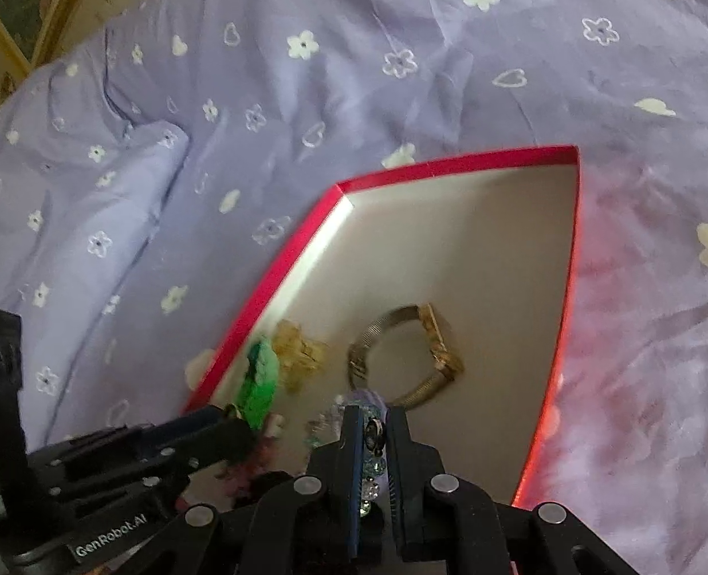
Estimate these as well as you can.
Question: Of the spot at pixel (419, 510) and the spot at pixel (374, 60), which lies nearer to the camera?
Answer: the spot at pixel (419, 510)

Question: Does the camera see the spot at pixel (100, 281) from a shorter distance than the spot at pixel (392, 74)?
Answer: no

Question: Let me check the distance from the spot at pixel (374, 60) to the spot at pixel (324, 384). Answer in cm. Roughly is fine. Don't use digits.
Answer: thirty-nine centimetres

